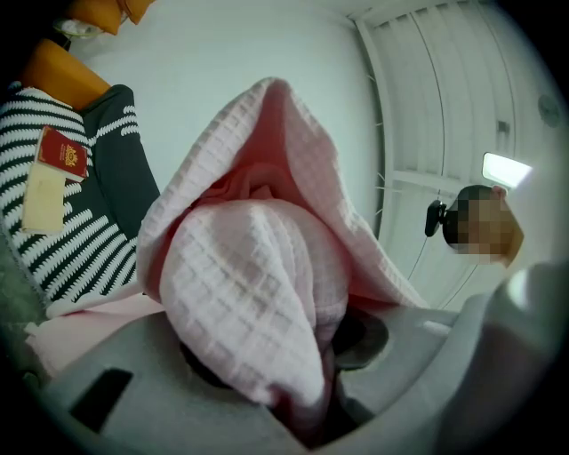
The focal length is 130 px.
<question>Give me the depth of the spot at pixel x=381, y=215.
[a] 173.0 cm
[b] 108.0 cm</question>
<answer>[a] 173.0 cm</answer>
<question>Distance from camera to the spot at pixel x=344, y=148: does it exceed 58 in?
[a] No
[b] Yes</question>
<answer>[a] No</answer>
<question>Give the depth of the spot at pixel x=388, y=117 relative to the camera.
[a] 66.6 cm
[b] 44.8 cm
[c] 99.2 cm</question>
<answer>[c] 99.2 cm</answer>
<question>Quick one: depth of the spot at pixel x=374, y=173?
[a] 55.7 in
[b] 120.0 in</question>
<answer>[a] 55.7 in</answer>
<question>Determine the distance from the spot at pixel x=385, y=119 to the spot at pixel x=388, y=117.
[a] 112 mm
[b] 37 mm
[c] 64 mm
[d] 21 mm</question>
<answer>[b] 37 mm</answer>
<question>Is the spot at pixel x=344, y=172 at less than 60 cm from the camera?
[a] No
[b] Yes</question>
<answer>[a] No</answer>
